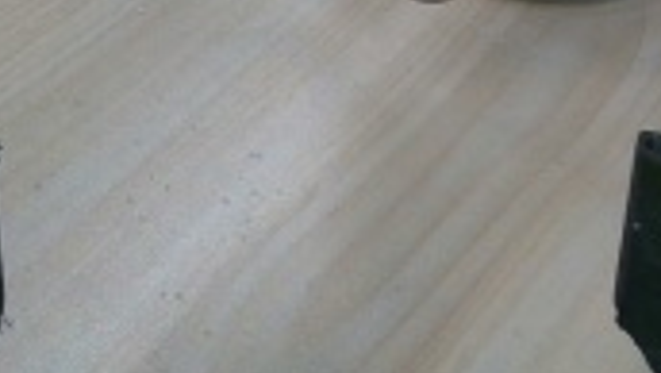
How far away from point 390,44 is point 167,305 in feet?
0.25

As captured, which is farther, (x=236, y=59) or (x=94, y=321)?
(x=236, y=59)

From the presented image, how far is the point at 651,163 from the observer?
94 mm

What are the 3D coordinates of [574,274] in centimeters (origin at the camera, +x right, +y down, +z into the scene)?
(4.4, 1.6, 15.8)

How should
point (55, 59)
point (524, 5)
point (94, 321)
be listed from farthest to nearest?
point (524, 5) > point (55, 59) > point (94, 321)

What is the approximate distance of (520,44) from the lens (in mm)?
186

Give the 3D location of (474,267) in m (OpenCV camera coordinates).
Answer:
(0.025, 0.014, 0.155)

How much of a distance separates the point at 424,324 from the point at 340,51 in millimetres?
61

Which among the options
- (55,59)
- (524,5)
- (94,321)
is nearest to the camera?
(94,321)

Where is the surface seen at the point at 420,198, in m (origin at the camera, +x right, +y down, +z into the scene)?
(0.017, 0.002, 0.161)

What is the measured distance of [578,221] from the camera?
0.539ft

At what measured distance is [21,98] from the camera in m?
0.16

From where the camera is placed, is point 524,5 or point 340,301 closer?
point 340,301

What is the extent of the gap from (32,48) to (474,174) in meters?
0.09

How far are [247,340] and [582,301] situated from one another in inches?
2.37

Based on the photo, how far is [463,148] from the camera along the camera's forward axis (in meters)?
0.17

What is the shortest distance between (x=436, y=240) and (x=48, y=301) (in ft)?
0.23

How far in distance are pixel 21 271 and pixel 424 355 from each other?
70 millimetres

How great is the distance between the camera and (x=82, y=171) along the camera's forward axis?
0.15m

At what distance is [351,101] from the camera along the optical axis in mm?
170

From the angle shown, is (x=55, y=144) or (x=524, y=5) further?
(x=524, y=5)

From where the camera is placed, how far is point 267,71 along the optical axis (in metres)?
0.17

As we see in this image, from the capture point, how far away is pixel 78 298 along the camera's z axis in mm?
139
